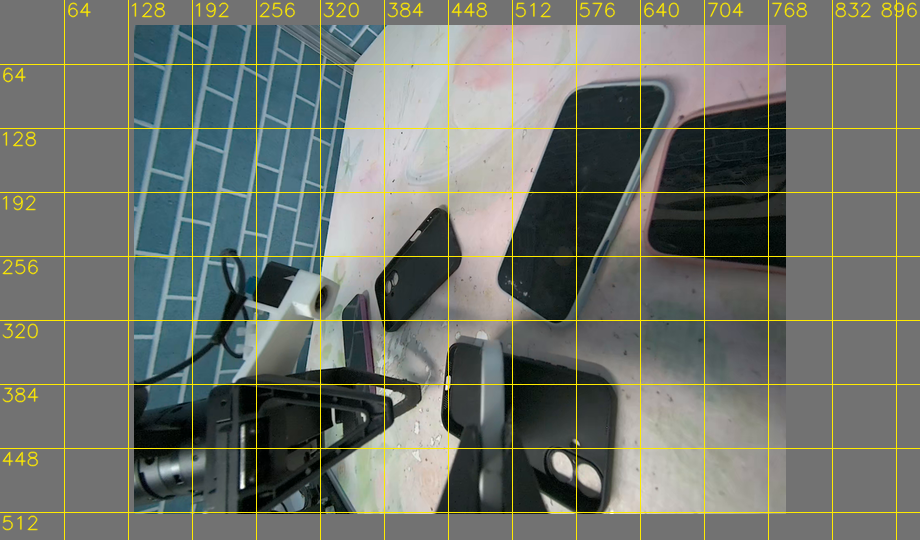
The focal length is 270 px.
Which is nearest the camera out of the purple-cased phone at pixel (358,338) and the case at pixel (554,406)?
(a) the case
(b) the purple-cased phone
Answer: a
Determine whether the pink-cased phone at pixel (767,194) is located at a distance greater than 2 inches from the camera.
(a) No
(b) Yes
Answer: b
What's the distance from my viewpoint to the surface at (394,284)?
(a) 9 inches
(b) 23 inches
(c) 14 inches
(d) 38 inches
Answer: c
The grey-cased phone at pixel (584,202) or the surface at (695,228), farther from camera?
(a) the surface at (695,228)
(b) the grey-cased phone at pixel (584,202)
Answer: b
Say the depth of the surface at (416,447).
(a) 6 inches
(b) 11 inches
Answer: b
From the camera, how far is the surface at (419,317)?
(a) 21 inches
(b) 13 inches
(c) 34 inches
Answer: b
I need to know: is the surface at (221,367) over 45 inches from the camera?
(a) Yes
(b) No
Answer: b
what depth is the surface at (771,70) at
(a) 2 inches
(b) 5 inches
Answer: b
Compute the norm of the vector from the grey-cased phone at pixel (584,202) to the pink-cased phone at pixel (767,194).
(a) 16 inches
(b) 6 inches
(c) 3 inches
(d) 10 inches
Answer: c
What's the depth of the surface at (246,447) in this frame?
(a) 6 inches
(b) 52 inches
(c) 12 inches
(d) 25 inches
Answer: a
